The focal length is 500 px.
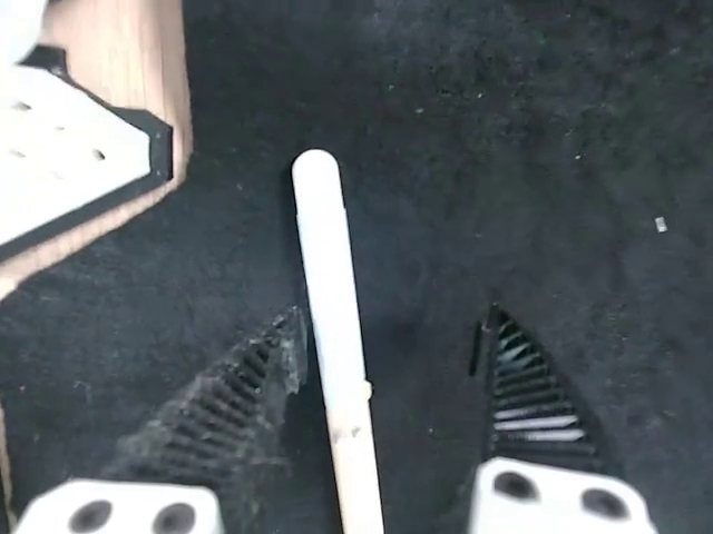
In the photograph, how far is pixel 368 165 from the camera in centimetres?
13.6

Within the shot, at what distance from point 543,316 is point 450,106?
0.066 meters

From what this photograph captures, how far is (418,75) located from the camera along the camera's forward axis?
132 millimetres

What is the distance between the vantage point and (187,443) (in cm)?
9.1

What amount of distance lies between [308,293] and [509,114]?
7.4 cm

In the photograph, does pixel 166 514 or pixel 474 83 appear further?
pixel 474 83

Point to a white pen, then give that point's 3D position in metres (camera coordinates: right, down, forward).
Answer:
(329, 323), at (-0.010, 0.015, 0.138)

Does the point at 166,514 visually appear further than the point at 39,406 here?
No

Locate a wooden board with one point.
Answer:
[113,46]

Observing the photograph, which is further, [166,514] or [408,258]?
[408,258]

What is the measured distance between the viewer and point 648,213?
0.144m

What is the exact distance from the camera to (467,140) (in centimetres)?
13.6

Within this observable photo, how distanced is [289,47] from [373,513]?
0.439ft

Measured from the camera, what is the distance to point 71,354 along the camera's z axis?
0.454ft

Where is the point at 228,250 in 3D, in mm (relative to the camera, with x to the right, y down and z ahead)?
(-38, -5, 137)

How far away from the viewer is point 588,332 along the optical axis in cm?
15.0

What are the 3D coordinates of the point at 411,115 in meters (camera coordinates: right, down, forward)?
(0.012, -0.041, 0.134)

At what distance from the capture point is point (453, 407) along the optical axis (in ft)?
0.502

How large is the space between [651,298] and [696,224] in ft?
0.081
